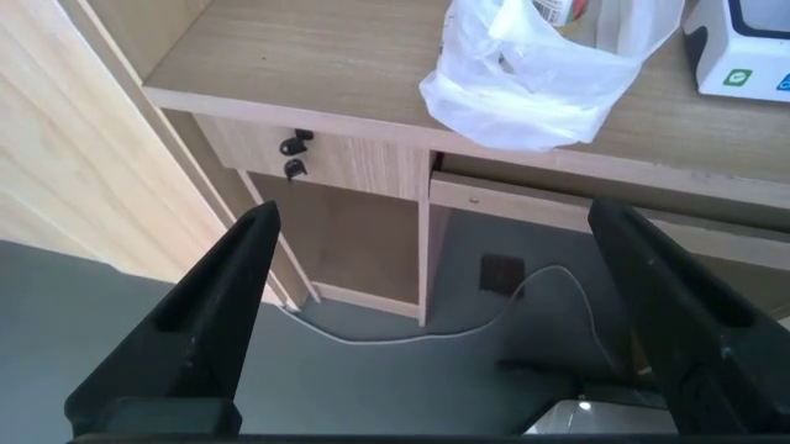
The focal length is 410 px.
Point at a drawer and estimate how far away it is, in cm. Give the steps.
Position in the image: (377, 167)
Edges: (208, 138), (427, 175)
Size in pixels = sqrt((427 - 208)**2 + (175 - 138)**2) = 222 px
Physical size ~ 28.7 cm
Depth = focal length * physical size / size in pixels = 410 * 28.7 / 222 = 53.0 cm
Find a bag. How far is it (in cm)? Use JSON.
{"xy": [500, 69], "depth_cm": 29.5}
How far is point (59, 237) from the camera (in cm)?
101.5
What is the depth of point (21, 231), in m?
1.074
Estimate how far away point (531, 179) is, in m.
0.471
